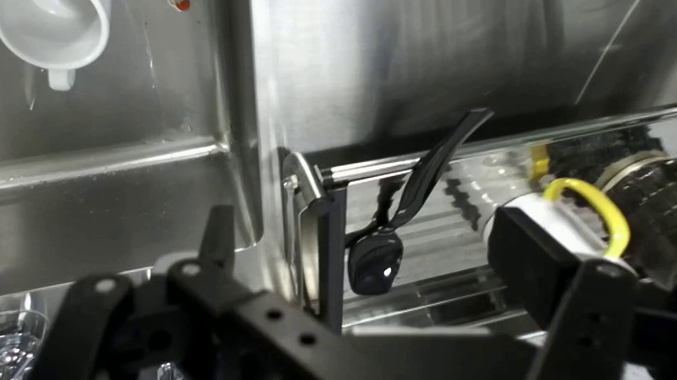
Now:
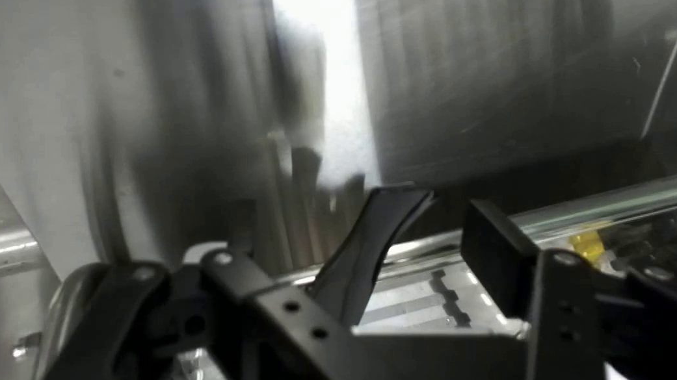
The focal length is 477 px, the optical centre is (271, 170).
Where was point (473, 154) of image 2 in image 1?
[485, 107]
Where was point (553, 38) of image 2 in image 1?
[532, 49]
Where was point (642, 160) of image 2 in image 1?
[570, 118]
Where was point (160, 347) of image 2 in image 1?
on the gripper
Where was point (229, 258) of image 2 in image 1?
on the gripper
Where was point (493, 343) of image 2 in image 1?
on the gripper
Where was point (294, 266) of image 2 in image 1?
hidden
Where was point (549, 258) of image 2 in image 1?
on the gripper
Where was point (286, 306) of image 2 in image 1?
on the gripper
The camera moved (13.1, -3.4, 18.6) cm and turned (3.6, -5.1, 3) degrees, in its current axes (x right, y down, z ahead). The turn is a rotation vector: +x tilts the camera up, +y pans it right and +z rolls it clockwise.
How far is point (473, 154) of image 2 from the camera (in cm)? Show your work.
Match in image 1: (485, 107)
Lens distortion: small
With the camera's turn undone = (485, 107) rotated by (-3.6, 5.1, -3) degrees = (533, 122)
Parallax in x = 533 - 473 = 60 px
Pixels from centre = 533 - 271 = 262 px
Depth = (focal length * move right - pixels from centre * move ahead) / parallax = (477 * 13.1 - 262 * 18.6) / 60 = (6248.7 - 4873.2) / 60 = 1375.5 / 60 = 22.9 cm
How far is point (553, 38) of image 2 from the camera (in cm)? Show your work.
Match in image 1: (532, 49)
Lens distortion: small
With the camera's turn undone = (532, 49) rotated by (-3.6, 5.1, -3) degrees = (579, 60)
Parallax in x = 579 - 553 = 26 px
Pixels from centre = 579 - 271 = 308 px
Depth = (focal length * move right - pixels from centre * move ahead) / parallax = (477 * 13.1 - 308 * 18.6) / 26 = (6248.7 - 5728.8) / 26 = 519.9 / 26 = 20.0 cm
